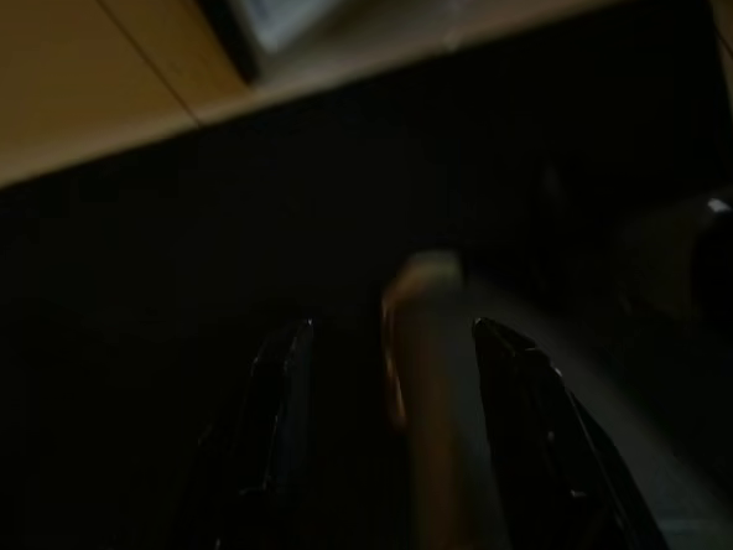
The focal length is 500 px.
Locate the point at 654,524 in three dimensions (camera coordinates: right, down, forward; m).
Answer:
(0.038, 0.033, 0.064)

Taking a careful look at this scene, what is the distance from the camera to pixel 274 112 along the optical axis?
0.56 meters

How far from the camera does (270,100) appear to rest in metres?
0.56

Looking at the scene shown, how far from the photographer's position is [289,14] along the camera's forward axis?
0.49 metres

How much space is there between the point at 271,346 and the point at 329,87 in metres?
0.53

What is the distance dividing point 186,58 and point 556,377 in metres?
0.57

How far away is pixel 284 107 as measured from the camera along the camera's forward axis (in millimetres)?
562

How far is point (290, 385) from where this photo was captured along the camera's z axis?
3.26 inches

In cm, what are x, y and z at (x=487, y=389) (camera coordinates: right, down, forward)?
(2.5, 2.3, 10.0)

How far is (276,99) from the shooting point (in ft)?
1.84

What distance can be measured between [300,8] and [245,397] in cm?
50.7

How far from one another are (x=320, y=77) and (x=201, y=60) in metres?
0.13

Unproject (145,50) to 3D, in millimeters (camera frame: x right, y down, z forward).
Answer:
(-247, -251, 539)

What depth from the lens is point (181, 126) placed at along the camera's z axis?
555mm

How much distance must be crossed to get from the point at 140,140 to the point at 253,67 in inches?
6.29

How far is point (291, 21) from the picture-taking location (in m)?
0.50

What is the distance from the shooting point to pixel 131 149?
0.55 m
